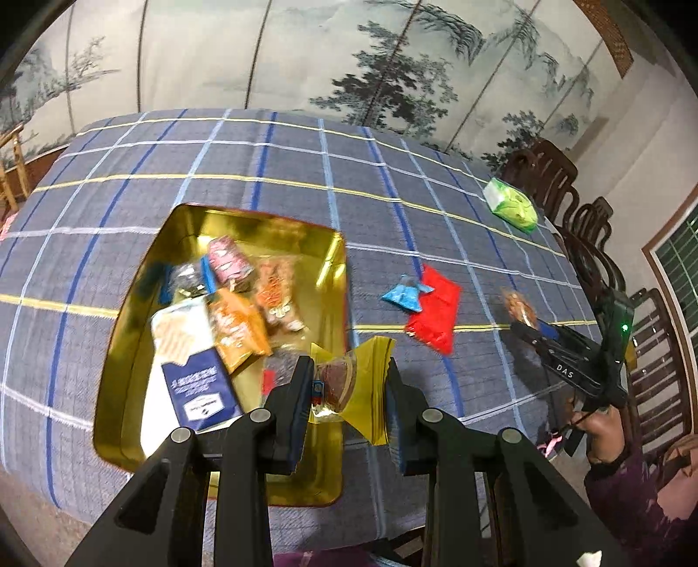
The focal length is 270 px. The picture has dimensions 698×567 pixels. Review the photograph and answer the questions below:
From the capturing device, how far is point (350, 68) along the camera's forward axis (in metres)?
0.743

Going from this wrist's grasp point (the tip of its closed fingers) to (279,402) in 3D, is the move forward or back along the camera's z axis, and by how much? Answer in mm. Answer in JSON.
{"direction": "back", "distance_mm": 48}

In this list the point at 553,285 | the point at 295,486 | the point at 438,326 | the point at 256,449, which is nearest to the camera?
the point at 256,449

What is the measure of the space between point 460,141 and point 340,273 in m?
1.307

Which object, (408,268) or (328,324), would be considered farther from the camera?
(408,268)

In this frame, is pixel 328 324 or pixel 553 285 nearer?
pixel 328 324

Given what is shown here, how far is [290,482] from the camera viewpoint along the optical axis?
17.1 cm

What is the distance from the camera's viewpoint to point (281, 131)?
0.430 m

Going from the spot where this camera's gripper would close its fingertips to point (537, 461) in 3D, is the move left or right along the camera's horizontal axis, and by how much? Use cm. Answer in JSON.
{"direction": "right", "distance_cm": 5.0}

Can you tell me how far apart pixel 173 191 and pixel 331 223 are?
0.220 m

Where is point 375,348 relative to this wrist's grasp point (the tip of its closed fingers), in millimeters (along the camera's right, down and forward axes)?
(12, -14, -24)

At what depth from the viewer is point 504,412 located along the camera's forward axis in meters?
0.264

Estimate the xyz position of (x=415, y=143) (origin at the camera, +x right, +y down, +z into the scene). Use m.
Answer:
(0.172, -0.391, 0.592)

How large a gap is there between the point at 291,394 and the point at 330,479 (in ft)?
0.372

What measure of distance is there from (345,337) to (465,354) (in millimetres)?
171

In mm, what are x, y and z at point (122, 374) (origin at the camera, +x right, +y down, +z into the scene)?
(-177, 61, 149)

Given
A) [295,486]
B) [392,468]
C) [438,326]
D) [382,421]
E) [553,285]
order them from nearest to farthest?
1. [382,421]
2. [295,486]
3. [392,468]
4. [438,326]
5. [553,285]

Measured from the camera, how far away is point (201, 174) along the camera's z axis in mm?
310

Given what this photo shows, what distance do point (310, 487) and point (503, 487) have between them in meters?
0.173

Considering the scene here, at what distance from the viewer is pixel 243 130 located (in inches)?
15.73

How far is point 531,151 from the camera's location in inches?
41.84

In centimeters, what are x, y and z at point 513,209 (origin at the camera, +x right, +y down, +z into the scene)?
(37.1, -19.7, 49.8)

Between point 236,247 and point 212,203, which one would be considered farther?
point 212,203

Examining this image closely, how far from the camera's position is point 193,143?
0.343 m

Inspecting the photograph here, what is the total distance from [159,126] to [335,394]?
0.579 m

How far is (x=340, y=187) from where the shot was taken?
0.379 meters

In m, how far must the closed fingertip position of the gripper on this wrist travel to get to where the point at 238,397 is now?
0.116
